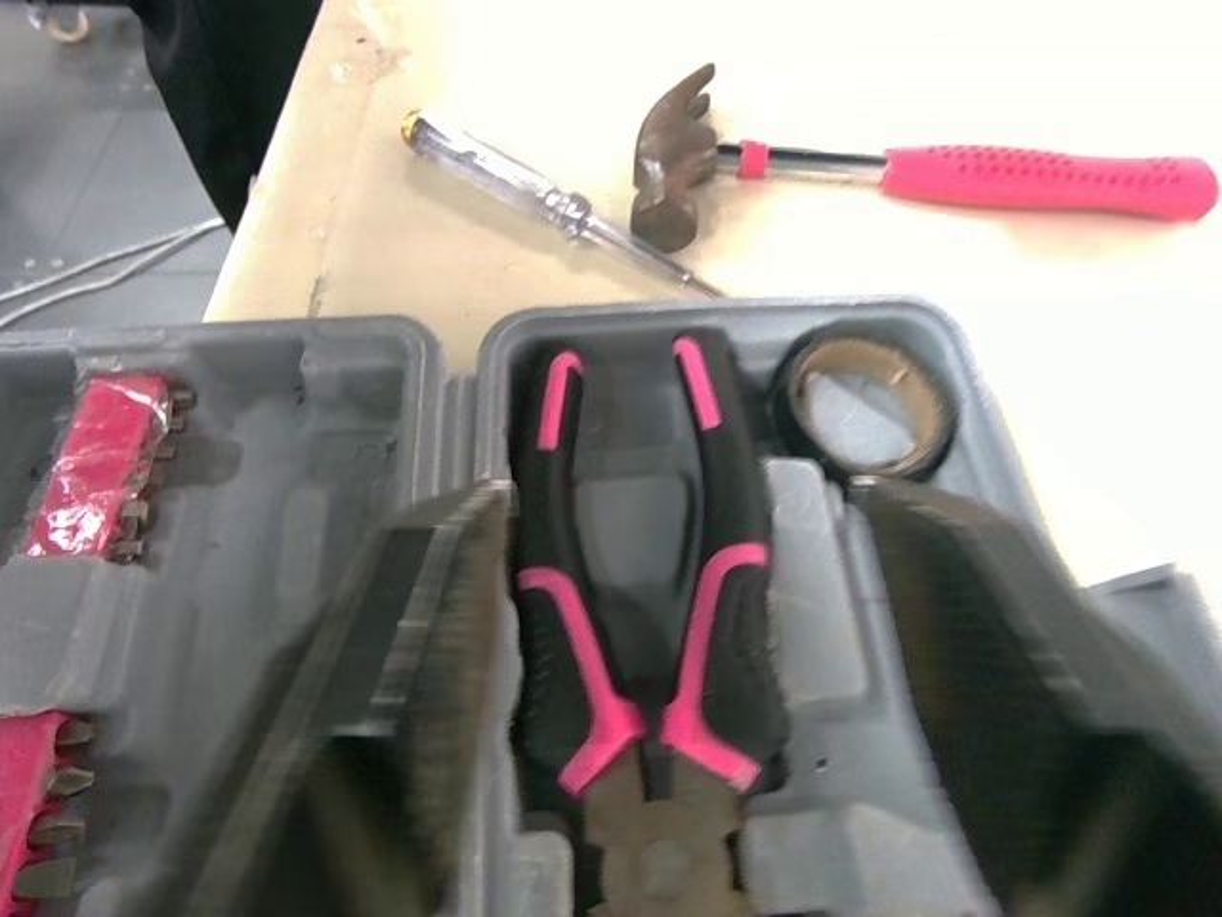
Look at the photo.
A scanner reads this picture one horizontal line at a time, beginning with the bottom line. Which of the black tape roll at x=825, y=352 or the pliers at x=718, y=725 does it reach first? The pliers
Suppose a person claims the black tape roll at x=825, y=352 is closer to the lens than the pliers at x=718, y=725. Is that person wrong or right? Wrong
